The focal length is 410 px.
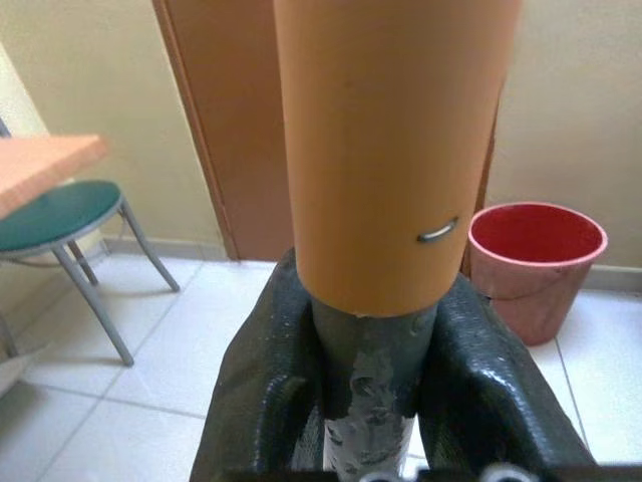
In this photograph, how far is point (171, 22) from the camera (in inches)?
39.43

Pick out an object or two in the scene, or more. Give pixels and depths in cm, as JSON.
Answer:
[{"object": "orange grip", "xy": [386, 152], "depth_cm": 5.4}]

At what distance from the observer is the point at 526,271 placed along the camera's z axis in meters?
0.868

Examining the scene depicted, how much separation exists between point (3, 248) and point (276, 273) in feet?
3.402

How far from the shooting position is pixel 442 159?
0.182ft

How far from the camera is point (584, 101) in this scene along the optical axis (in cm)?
90.8

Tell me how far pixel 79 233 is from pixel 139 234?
0.249 m

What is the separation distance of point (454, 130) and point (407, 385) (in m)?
0.042

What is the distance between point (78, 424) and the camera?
0.945 meters

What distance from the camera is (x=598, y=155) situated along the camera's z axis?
959mm

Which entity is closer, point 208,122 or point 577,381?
point 577,381

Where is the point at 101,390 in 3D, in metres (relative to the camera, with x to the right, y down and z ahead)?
(-0.556, 0.374, 1.014)

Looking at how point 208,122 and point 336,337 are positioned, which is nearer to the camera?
point 336,337

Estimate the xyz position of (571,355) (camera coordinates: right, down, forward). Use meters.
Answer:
(0.599, 0.280, 0.984)

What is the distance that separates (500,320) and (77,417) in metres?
1.155

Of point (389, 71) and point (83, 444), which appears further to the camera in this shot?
point (83, 444)

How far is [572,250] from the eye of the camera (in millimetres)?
984

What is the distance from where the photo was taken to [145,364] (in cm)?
106.8
